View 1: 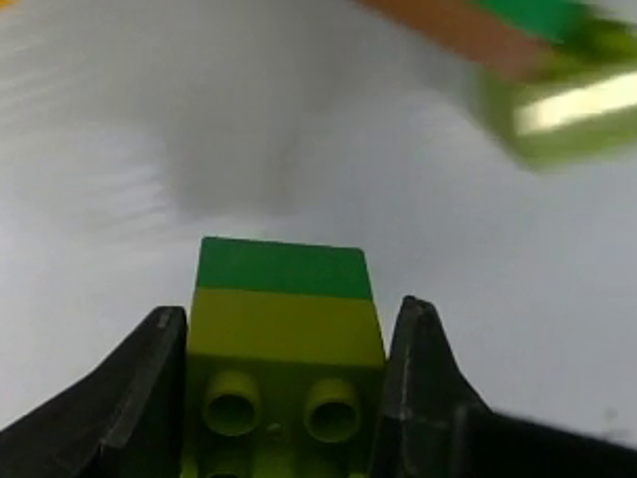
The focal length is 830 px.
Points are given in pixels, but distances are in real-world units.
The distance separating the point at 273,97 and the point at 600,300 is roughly 11.2 centimeters.
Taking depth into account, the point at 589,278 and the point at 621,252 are 1.1 centimeters apart.
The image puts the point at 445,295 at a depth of 22.3 centimeters.
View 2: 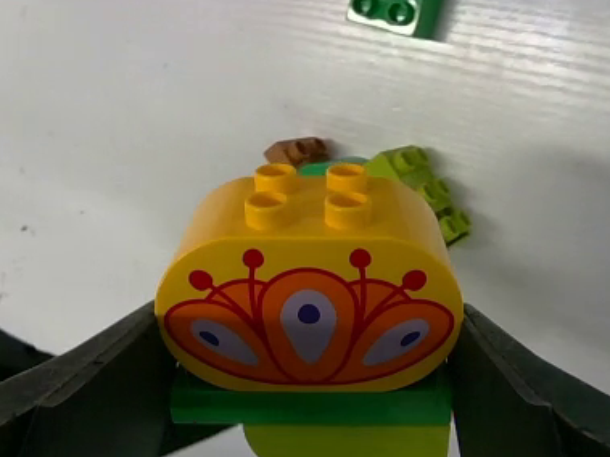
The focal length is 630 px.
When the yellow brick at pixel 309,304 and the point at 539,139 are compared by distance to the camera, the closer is the yellow brick at pixel 309,304.
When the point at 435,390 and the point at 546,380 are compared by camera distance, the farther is the point at 435,390.
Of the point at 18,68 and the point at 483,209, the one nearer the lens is the point at 483,209.
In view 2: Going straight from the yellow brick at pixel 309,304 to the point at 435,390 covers 3.5 centimeters.
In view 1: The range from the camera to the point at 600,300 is 23.4 centimeters.
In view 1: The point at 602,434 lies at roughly 25.9 centimeters from the camera.
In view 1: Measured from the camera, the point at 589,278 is 23.0 centimeters away.
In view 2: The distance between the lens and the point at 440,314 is 12.3 centimeters.
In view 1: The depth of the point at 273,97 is 18.7 centimeters.
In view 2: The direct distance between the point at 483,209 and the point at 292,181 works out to 14.9 centimeters.
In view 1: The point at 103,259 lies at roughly 19.7 centimeters from the camera.
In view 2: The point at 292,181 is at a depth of 13.5 centimeters.
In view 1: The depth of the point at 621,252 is 22.8 centimeters.
